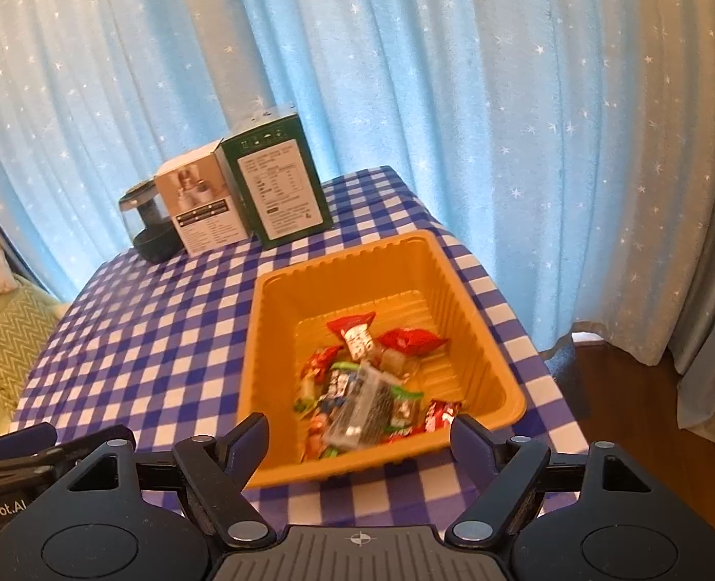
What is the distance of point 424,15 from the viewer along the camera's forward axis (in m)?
0.663

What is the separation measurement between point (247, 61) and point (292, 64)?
13.1 cm

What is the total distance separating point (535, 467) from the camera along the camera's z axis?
0.072 metres

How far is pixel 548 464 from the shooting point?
0.077 m

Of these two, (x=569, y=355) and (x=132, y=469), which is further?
(x=569, y=355)

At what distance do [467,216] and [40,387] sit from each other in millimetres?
1029

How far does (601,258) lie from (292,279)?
3.224 ft

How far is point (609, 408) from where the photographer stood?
100.6cm

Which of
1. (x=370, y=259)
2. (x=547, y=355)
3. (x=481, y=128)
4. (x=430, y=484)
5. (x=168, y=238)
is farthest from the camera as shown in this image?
(x=547, y=355)

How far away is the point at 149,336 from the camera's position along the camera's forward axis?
0.535 metres

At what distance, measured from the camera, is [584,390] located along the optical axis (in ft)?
3.547

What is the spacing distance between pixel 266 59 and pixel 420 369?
76.4 centimetres

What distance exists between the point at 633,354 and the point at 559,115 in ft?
2.909

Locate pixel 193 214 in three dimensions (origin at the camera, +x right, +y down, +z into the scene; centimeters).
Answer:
(-30.8, -14.8, 67.6)

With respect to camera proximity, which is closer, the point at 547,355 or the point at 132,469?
the point at 132,469

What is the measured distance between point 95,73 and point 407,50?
2.718 ft

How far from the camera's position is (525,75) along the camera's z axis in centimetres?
67.8

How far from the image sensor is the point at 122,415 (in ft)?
1.360

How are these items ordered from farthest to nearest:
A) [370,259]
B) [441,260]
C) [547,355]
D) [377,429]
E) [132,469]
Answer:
[547,355] → [370,259] → [441,260] → [377,429] → [132,469]

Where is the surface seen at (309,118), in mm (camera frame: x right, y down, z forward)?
(-114, -417, 860)

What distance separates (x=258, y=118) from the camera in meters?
0.639

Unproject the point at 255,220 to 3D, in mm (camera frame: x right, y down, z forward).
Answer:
(-167, -116, 613)

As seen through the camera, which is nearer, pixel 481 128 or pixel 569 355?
pixel 481 128
